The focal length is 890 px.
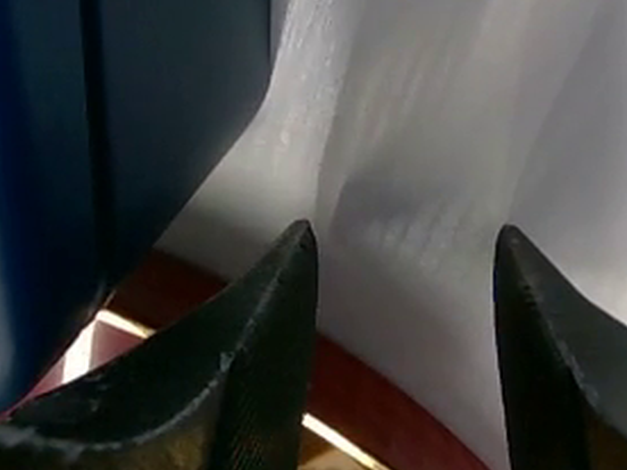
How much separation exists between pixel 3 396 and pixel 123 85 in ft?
0.119

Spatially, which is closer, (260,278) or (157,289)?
(260,278)

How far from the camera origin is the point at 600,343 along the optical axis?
0.092 metres

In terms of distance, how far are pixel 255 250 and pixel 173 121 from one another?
5.4 centimetres

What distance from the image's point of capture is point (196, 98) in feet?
0.391

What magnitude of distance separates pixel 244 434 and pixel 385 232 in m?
0.074

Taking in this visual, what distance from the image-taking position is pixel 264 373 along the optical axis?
94 millimetres

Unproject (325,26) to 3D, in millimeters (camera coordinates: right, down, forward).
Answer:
(2, -32, 136)

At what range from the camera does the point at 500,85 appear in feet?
0.435

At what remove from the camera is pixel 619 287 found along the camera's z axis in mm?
146

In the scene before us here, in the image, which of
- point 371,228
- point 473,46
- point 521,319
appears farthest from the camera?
point 371,228

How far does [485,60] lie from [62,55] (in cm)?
6.7

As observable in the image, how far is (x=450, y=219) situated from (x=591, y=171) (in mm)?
25

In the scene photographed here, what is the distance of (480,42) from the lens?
129 millimetres

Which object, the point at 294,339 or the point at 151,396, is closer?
the point at 151,396

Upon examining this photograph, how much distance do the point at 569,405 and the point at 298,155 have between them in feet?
0.271

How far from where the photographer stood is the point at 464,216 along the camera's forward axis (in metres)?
0.147

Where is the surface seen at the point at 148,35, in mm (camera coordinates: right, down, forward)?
(-19, -23, 102)

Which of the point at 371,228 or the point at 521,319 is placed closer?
the point at 521,319

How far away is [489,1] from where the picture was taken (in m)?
0.126

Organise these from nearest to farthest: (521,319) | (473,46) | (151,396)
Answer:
(151,396) < (521,319) < (473,46)

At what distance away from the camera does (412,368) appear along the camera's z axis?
0.555ft

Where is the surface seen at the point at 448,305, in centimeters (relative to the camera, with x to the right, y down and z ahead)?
(2.4, 1.2, 15.8)
